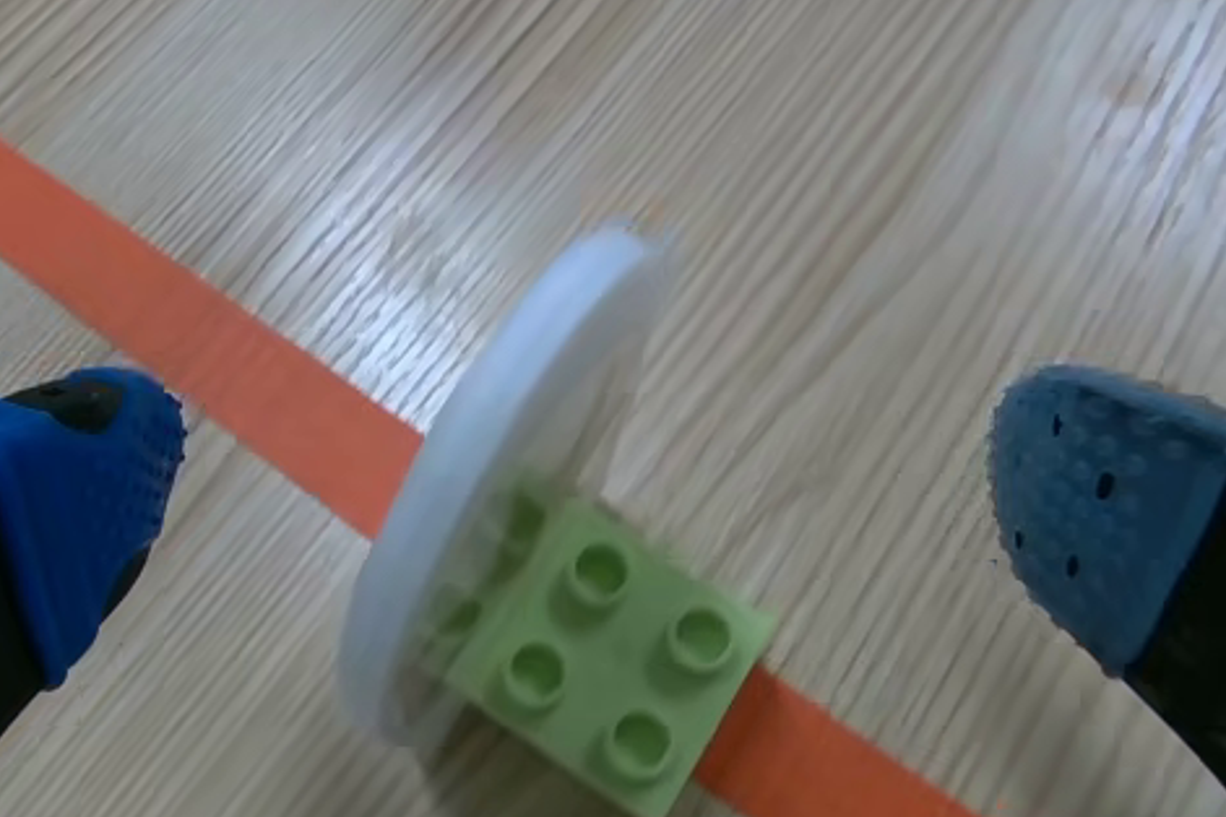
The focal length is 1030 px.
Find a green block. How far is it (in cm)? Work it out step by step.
Pixel: (597, 651)
Opposite edges: (536, 744), (660, 551)
Span in the image = √((660 − 536)² + (744 − 551)²) = 229 px
Real span ≈ 3.0 cm
Depth = focal length × real span ÷ span in the image = 1030 × 3.0 ÷ 229 = 13.5 cm
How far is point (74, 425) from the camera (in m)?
0.093
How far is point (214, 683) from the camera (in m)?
0.160
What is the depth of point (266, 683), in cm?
15.9
